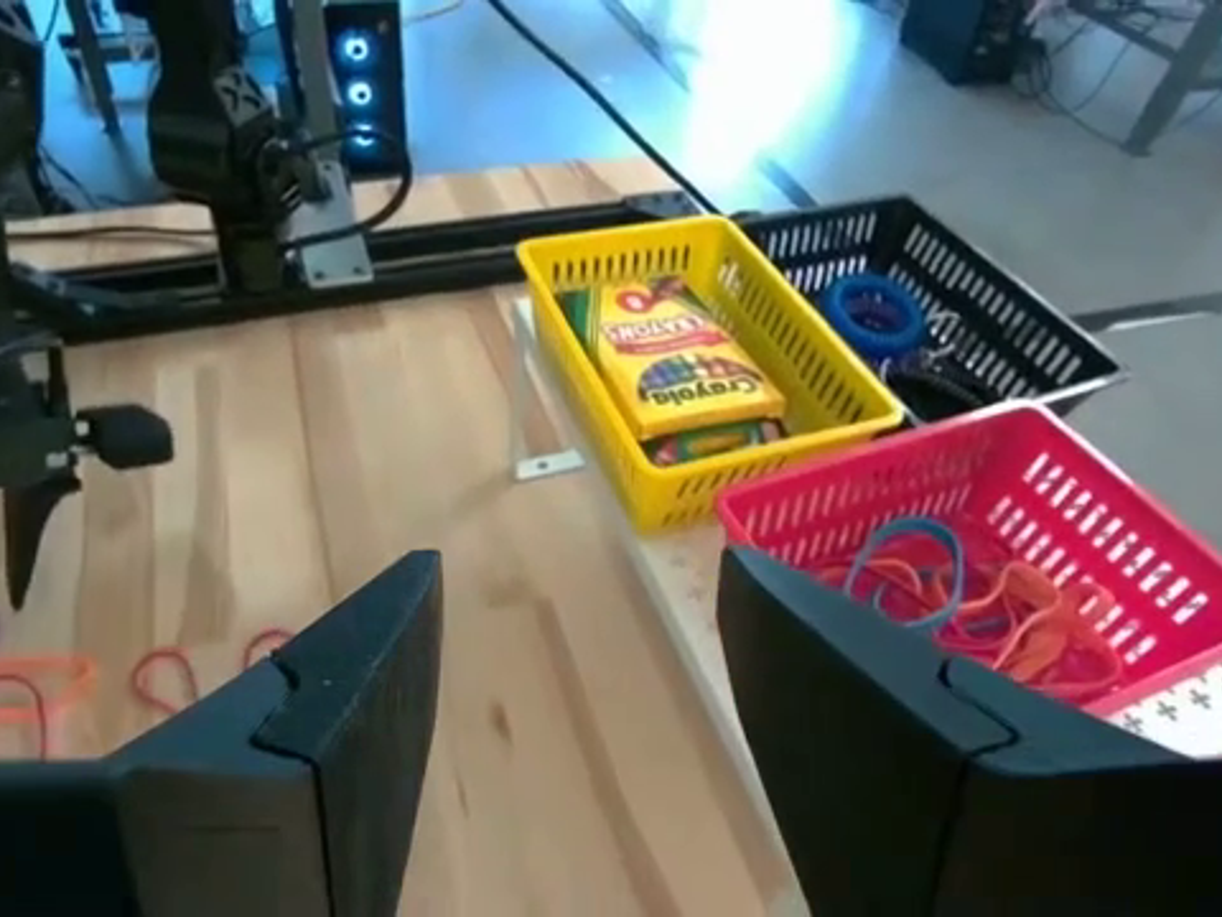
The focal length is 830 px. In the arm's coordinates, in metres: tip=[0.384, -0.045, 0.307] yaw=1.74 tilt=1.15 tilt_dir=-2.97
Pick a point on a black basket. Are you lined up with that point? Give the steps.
Black basket: at (1024, 347)
Going straight down, the gripper lands: below the picture
Offset right in the picture ~ 0.223 m
Offset up in the picture ~ 0.244 m
Picture right, in the arm's axes = (cos(yaw), sin(yaw)) = (cos(1.74), sin(1.74)) = (-0.168, 0.986)
Picture up, in the arm's axes = (-sin(yaw), cos(yaw)) = (-0.986, -0.168)
Move = offset right * picture right + offset up * picture up = 0.223 * (-0.168, 0.986) + 0.244 * (-0.986, -0.168) = (-0.278, 0.179) m
Target = tip + move = (0.384, -0.045) + (-0.278, 0.179) = (0.106, 0.134) m
Distance to move = sqrt((-0.278)**2 + 0.179**2) = 0.331 m
Lined up (within 0.02 m)? 0.331 >= 0.02, so no
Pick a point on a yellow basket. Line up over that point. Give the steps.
Yellow basket: at (843, 406)
Going straight down, the gripper lands: below the picture
Offset right in the picture ~ 0.122 m
Offset up in the picture ~ 0.193 m
Picture right, in the arm's axes = (cos(yaw), sin(yaw)) = (cos(1.74), sin(1.74)) = (-0.168, 0.986)
Picture up, in the arm's axes = (-sin(yaw), cos(yaw)) = (-0.986, -0.168)
Move = offset right * picture right + offset up * picture up = 0.122 * (-0.168, 0.986) + 0.193 * (-0.986, -0.168) = (-0.211, 0.088) m
Target = tip + move = (0.384, -0.045) + (-0.211, 0.088) = (0.173, 0.043) m
Distance to move = sqrt((-0.211)**2 + 0.088**2) = 0.229 m
Already lined up (within 0.02 m)? 0.229 >= 0.02, so no
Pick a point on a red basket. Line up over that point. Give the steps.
Red basket: at (996, 469)
Going straight down, the gripper lands: below the picture
Offset right in the picture ~ 0.182 m
Offset up in the picture ~ 0.171 m
Picture right, in the arm's axes = (cos(yaw), sin(yaw)) = (cos(1.74), sin(1.74)) = (-0.168, 0.986)
Picture up, in the arm's axes = (-sin(yaw), cos(yaw)) = (-0.986, -0.168)
Move = offset right * picture right + offset up * picture up = 0.182 * (-0.168, 0.986) + 0.171 * (-0.986, -0.168) = (-0.199, 0.151) m
Target = tip + move = (0.384, -0.045) + (-0.199, 0.151) = (0.185, 0.106) m
Distance to move = sqrt((-0.199)**2 + 0.151**2) = 0.250 m
Already lined up (within 0.02 m)? 0.250 >= 0.02, so no
